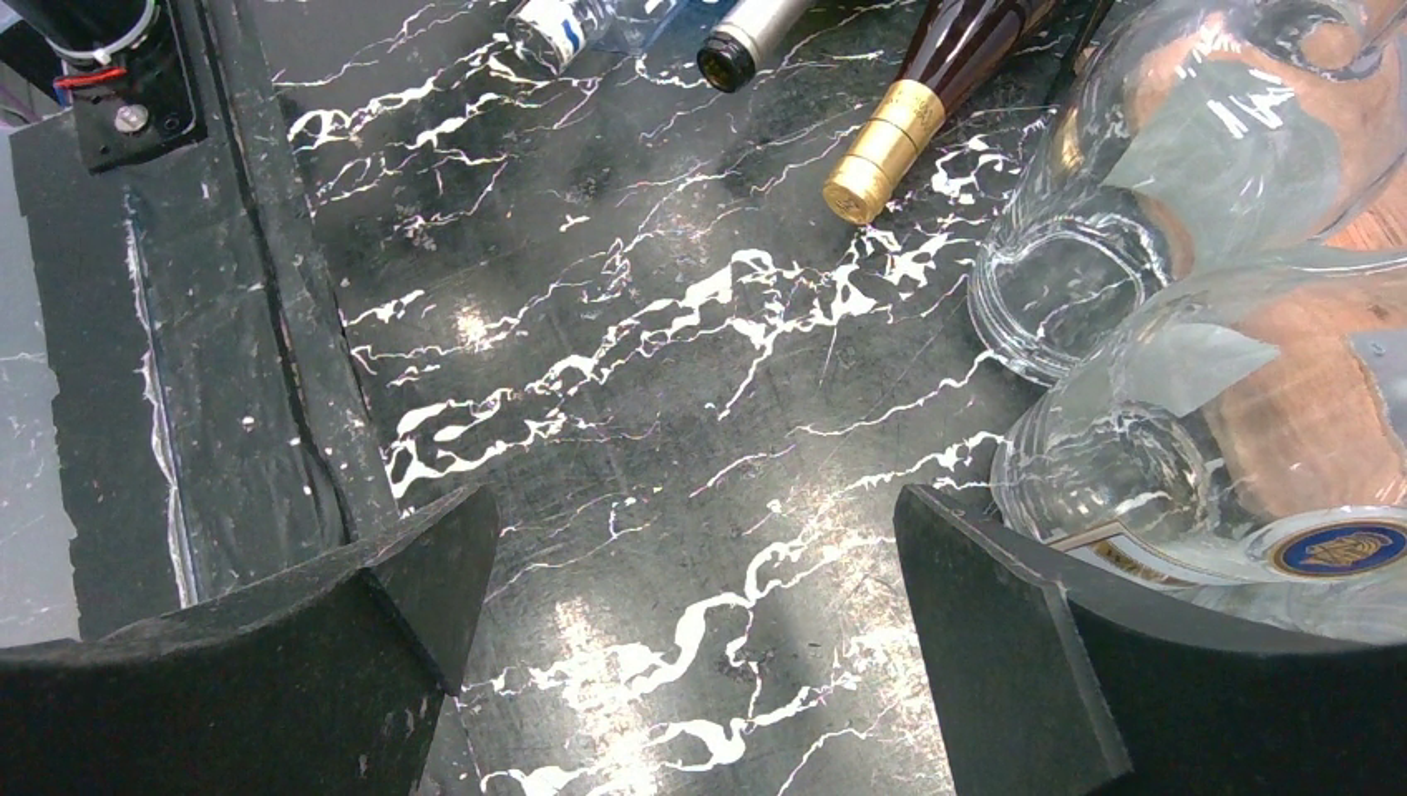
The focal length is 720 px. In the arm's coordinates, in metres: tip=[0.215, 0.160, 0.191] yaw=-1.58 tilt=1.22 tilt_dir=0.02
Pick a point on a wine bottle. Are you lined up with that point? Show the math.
Wine bottle: pixel (969, 33)
Spot straight below the gripper: (724, 585)
Offset right in the picture ≈ 0.120 m
Offset up in the picture ≈ 0.240 m
Picture right, in the arm's axes = (cos(yaw), sin(yaw)) = (cos(-1.58), sin(-1.58)) = (-0.009, -1.000)
Picture up, in the arm's axes = (-sin(yaw), cos(yaw)) = (1.000, -0.009)
Move = offset right × picture right + offset up × picture up = 0.120 × (-0.009, -1.000) + 0.240 × (1.000, -0.009) = (0.239, -0.122) m
New position = tip + move = (0.215, 0.160) + (0.239, -0.122) = (0.454, 0.038) m
Length of the move = √(0.239² + (-0.122)²) = 0.268 m
Lined up (within 0.02 m)? 0.268 ≥ 0.02, so no
